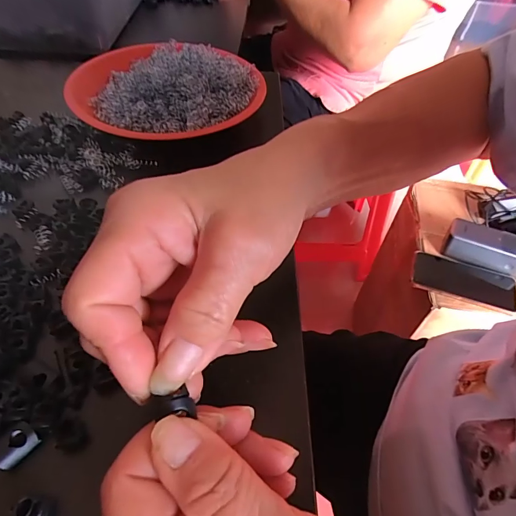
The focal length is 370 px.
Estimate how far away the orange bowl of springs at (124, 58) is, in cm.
36.8
